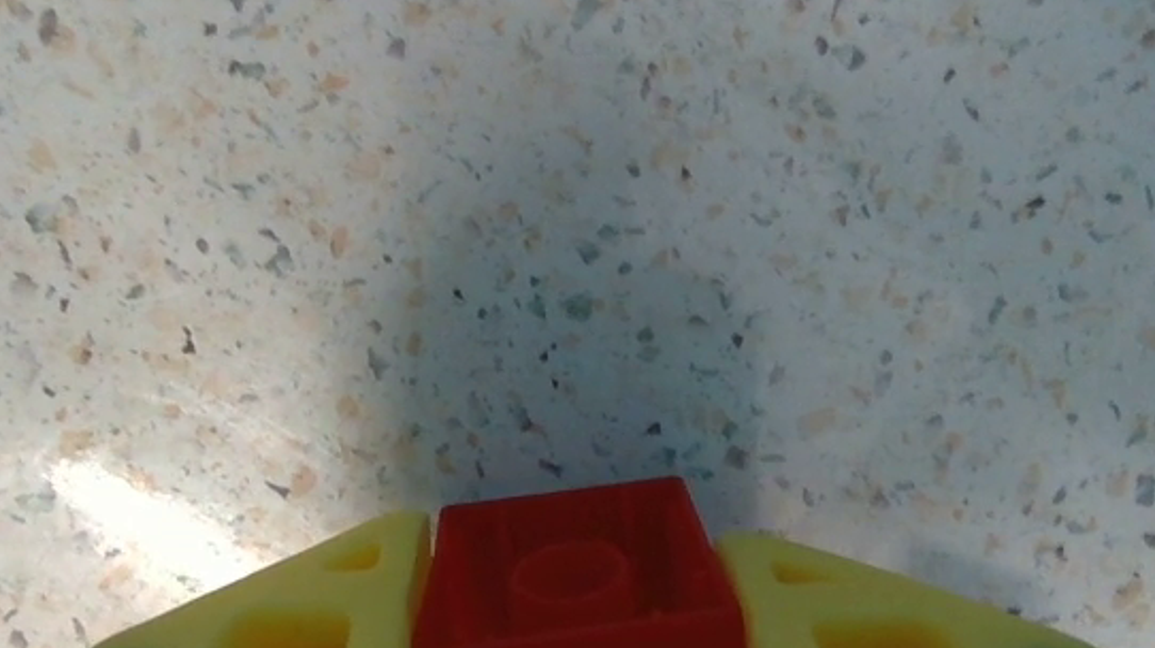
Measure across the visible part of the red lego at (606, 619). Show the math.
Actual span ≈ 2.7 cm
Opposite edges: (418, 619), (742, 619)
Span in pixels = 742 - 418 = 324 px
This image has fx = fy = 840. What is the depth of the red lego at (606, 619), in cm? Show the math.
Depth = focal length × actual span / span in pixels = 840 × 2.7 / 324 = 7.0 cm
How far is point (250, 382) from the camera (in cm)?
10.2
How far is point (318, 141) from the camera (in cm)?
9.8
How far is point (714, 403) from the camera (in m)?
0.108
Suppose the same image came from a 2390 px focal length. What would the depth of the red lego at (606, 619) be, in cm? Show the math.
Depth = focal length × actual span / span in pixels = 2390 × 2.7 / 324 = 19.9 cm
